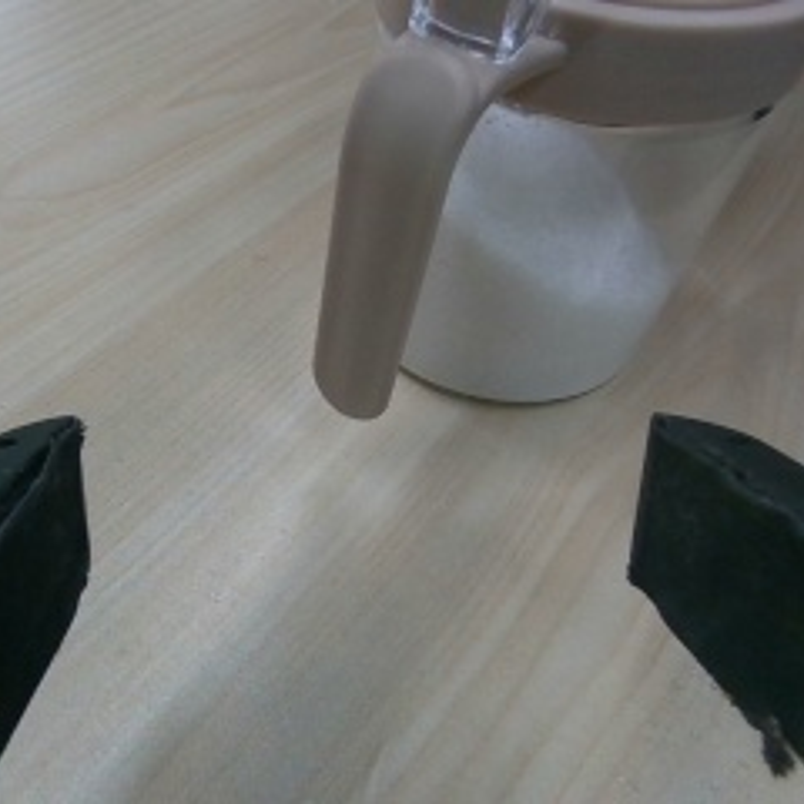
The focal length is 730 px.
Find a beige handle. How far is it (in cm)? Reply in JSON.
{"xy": [430, 88], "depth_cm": 10.2}
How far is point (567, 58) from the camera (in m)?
0.110
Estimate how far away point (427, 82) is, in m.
0.103
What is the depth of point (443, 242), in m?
0.151
